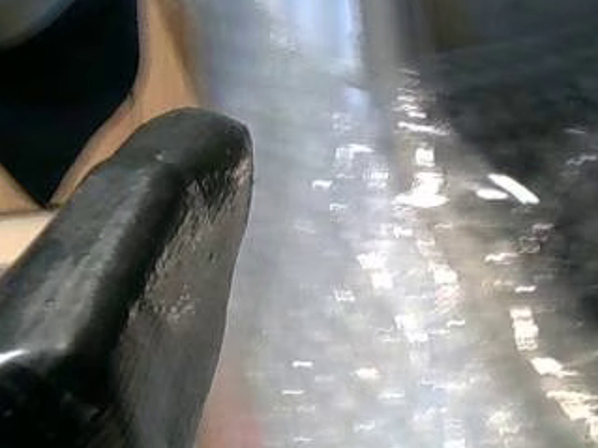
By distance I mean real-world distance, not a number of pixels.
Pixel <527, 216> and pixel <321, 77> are 59 millimetres apart.
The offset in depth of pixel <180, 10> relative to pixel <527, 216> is 73 millimetres.
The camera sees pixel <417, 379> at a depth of 141 millimetres.
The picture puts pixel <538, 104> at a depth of 174 millimetres.
